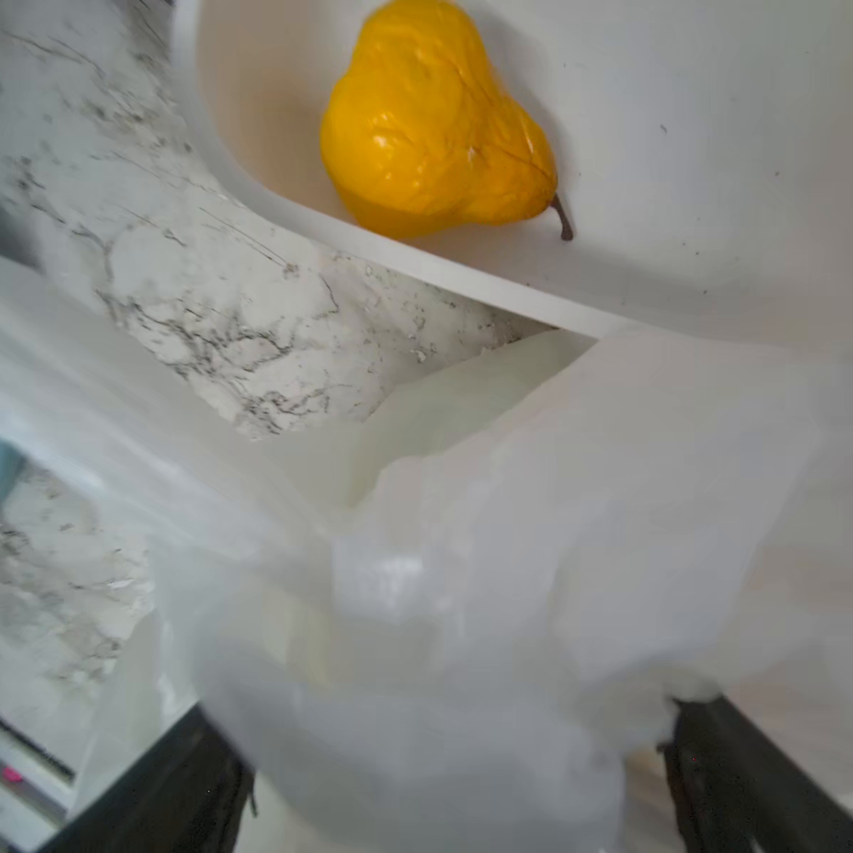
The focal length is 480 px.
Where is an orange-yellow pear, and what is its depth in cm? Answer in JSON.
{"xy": [437, 155], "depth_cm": 15.3}
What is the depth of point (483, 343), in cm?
21.3
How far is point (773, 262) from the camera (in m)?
0.207
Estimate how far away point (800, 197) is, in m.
0.206
